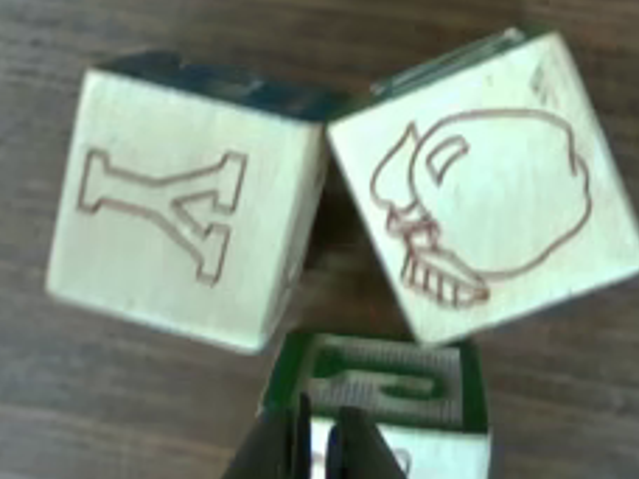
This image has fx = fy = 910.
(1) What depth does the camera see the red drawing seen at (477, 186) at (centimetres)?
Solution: 11 centimetres.
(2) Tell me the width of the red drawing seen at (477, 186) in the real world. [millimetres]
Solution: 24 millimetres.
